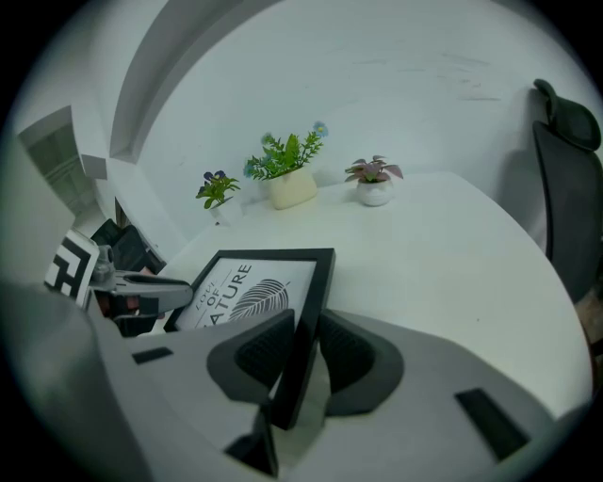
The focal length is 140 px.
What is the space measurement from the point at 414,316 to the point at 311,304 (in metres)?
0.088

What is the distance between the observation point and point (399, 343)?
0.172 feet

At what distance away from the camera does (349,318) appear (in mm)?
88

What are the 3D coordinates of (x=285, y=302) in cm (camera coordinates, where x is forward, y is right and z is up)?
(12.7, -1.7, -6.0)

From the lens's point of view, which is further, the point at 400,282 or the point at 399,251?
the point at 399,251

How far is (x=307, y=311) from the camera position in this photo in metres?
0.114

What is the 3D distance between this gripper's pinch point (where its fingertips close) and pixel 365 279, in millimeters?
76

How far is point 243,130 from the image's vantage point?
13.90 inches

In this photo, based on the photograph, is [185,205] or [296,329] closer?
[296,329]

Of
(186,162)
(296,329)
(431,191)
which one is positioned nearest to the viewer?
(296,329)

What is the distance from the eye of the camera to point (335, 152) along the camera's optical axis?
33.9 centimetres

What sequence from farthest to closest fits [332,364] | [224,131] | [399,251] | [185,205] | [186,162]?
1. [185,205]
2. [186,162]
3. [224,131]
4. [399,251]
5. [332,364]

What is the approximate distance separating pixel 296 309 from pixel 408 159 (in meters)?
0.424

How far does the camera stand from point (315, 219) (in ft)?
0.851

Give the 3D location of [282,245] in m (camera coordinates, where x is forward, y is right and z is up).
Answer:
(0.229, -0.035, -0.010)

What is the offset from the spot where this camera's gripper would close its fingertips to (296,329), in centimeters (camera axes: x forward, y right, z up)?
(0.2, 0.1, -2.3)

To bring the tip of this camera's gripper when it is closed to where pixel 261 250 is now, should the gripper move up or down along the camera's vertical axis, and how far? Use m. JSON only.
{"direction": "up", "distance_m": 0.038}

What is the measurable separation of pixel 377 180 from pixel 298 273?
18.0cm

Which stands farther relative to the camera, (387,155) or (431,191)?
(387,155)

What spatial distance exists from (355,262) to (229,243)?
27.3 cm

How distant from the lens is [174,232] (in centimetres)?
86.3

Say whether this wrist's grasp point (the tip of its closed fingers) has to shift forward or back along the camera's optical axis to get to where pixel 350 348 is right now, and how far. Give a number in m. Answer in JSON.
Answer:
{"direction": "back", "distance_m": 0.039}

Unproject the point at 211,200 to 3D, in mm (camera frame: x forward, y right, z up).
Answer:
(326, -240, 102)

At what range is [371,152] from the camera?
31.3 centimetres

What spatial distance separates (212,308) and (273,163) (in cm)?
31.1

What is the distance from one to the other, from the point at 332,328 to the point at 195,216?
0.902 m

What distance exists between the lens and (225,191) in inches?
13.97
